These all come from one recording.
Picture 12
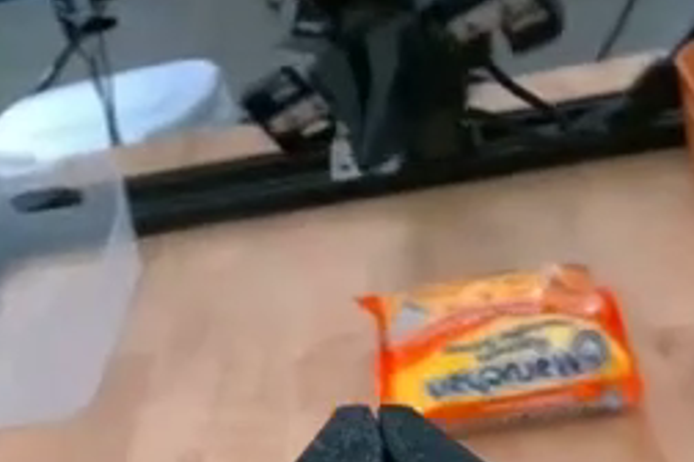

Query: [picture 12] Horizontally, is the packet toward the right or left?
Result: Right
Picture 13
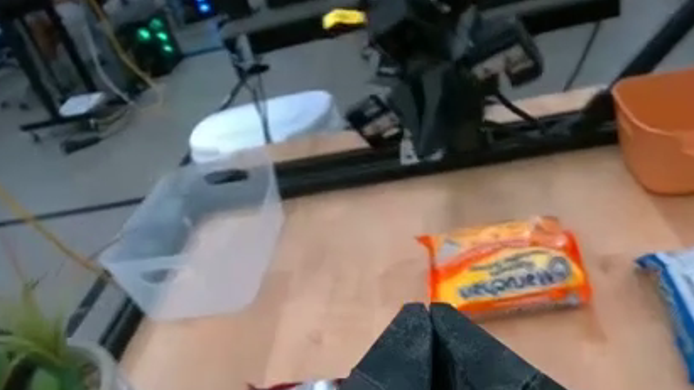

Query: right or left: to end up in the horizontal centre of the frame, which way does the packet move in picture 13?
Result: Left
